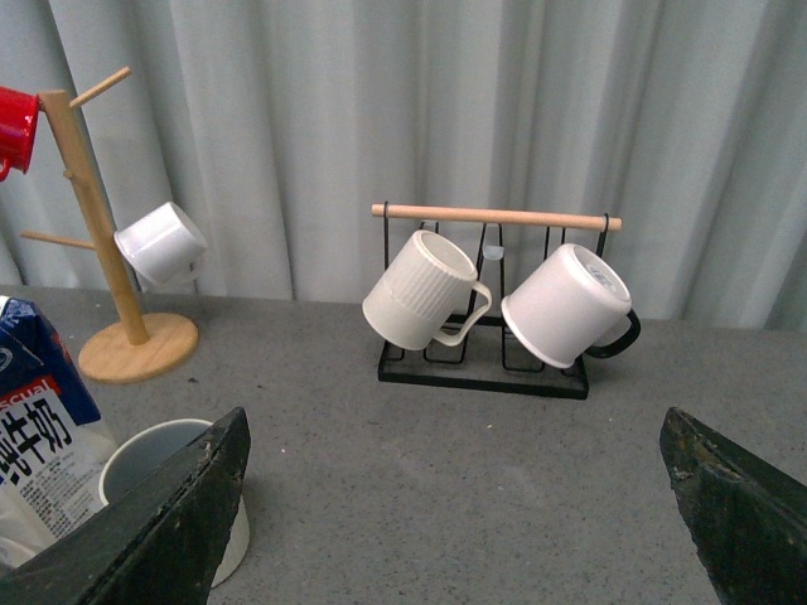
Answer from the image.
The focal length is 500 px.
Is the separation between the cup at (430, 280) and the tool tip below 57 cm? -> yes
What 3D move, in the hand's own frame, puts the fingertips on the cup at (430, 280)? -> right by 1.5 cm, down by 13.9 cm, forward by 33.8 cm
